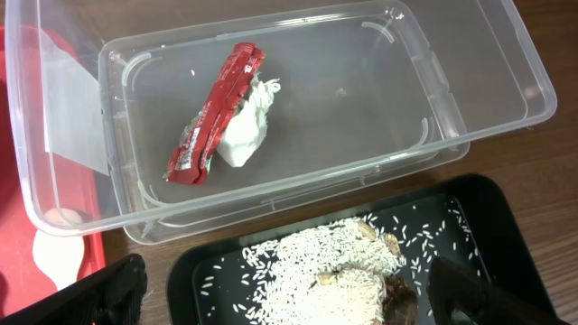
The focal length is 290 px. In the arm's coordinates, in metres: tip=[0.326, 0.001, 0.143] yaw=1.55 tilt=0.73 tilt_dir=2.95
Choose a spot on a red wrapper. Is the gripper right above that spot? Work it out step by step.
Red wrapper: at (187, 171)
Going straight down, the gripper lands at: (259, 257)
Error right in the image ≈ -0.055 m
Error up in the image ≈ 0.058 m
Image right, in the arm's axes = (cos(yaw), sin(yaw)) = (cos(1.55), sin(1.55)) = (0.021, 1.000)
Image up, in the arm's axes = (-sin(yaw), cos(yaw)) = (-1.000, 0.021)
Move = error right × image right + error up × image up = -0.055 × (0.021, 1.000) + 0.058 × (-1.000, 0.021) = (-0.059, -0.054) m
New position = tip + move = (0.326, 0.001) + (-0.059, -0.054) = (0.267, -0.053) m
Distance to move = √((-0.059)² + (-0.054)²) = 0.080 m
Lined up (within 0.02 m)? 0.080 ≥ 0.02, so no
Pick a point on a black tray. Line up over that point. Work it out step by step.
Black tray: at (468, 198)
Going straight down, the gripper lands at: (259, 257)
Error right in the image ≈ 0.184 m
Error up in the image ≈ 0.050 m
Image right, in the arm's axes = (cos(yaw), sin(yaw)) = (cos(1.55), sin(1.55)) = (0.021, 1.000)
Image up, in the arm's axes = (-sin(yaw), cos(yaw)) = (-1.000, 0.021)
Move = error right × image right + error up × image up = 0.184 × (0.021, 1.000) + 0.050 × (-1.000, 0.021) = (-0.046, 0.185) m
New position = tip + move = (0.326, 0.001) + (-0.046, 0.185) = (0.280, 0.186) m
Distance to move = √((-0.046)² + 0.185²) = 0.191 m
Already lined up (within 0.02 m)? 0.191 ≥ 0.02, so no
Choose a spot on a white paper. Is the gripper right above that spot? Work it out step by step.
White paper: at (73, 116)
Going straight down, the gripper lands at: (259, 257)
Error right in the image ≈ -0.124 m
Error up in the image ≈ 0.085 m
Image right, in the arm's axes = (cos(yaw), sin(yaw)) = (cos(1.55), sin(1.55)) = (0.021, 1.000)
Image up, in the arm's axes = (-sin(yaw), cos(yaw)) = (-1.000, 0.021)
Move = error right × image right + error up × image up = -0.124 × (0.021, 1.000) + 0.085 × (-1.000, 0.021) = (-0.088, -0.122) m
New position = tip + move = (0.326, 0.001) + (-0.088, -0.122) = (0.238, -0.121) m
Distance to move = √((-0.088)² + (-0.122)²) = 0.150 m
Lined up (within 0.02 m)? 0.150 ≥ 0.02, so no
